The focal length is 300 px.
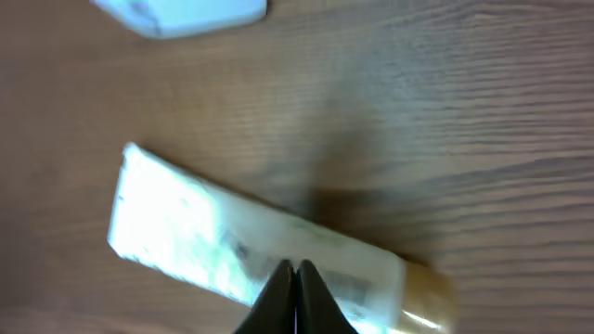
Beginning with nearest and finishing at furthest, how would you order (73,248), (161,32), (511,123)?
(511,123)
(161,32)
(73,248)

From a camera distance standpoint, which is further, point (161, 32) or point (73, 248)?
point (73, 248)

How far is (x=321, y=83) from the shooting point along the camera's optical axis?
18.9 centimetres

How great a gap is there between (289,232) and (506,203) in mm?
130

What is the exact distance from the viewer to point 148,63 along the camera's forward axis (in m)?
0.209

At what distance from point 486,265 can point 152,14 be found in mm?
260

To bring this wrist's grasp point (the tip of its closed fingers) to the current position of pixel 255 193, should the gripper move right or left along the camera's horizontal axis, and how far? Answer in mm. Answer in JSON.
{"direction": "left", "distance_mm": 26}

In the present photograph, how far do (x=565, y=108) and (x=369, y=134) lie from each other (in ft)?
0.350

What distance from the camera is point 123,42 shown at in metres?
0.211

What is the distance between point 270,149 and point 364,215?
0.074 metres

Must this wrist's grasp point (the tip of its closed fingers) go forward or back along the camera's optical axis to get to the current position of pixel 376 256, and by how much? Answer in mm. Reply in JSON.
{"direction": "forward", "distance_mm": 85}

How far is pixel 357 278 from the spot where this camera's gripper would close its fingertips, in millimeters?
94

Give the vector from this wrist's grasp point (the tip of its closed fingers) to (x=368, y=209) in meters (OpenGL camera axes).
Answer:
(0.047, 0.007, -0.096)

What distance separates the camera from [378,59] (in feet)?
0.594

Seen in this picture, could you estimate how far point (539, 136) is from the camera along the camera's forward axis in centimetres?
16.9

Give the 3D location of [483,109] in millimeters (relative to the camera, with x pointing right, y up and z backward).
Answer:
(109, 33, -173)

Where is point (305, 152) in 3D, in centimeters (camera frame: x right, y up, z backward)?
(0.7, 0.8, -19.5)

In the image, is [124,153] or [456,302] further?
[124,153]

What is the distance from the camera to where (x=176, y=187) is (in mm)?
204

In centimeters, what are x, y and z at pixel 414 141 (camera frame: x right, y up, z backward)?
(7.3, 1.5, -18.2)

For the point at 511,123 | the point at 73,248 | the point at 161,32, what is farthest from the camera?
the point at 73,248

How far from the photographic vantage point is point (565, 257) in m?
0.173

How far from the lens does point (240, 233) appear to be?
19.3 centimetres

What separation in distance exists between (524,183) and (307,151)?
0.421 ft

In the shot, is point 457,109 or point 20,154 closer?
point 457,109

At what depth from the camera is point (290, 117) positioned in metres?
0.194

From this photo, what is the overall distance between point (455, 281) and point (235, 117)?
0.174 metres
